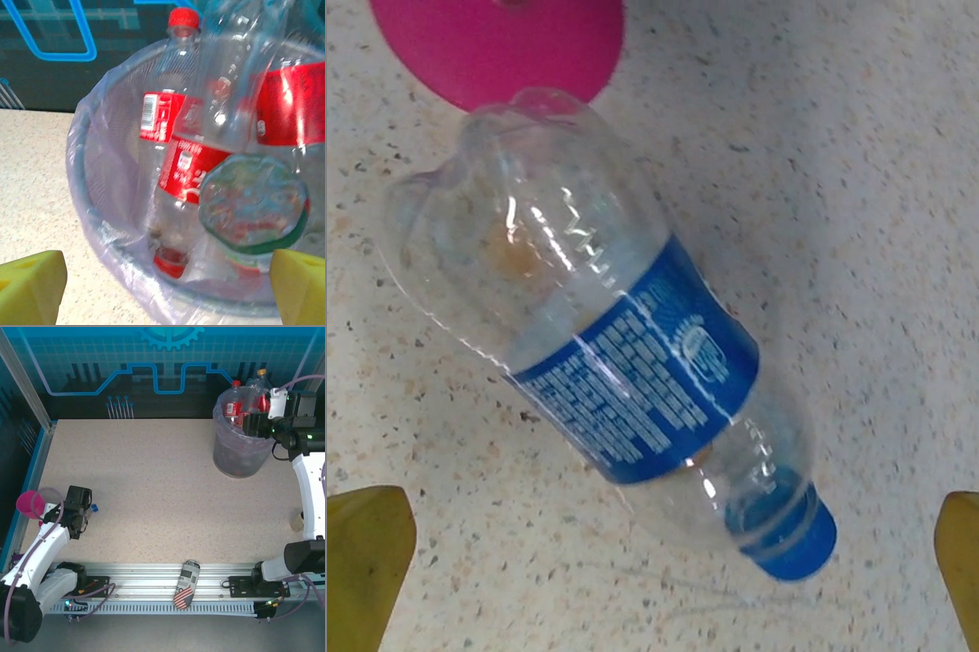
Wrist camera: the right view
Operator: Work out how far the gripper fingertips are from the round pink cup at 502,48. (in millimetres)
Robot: 142 mm.
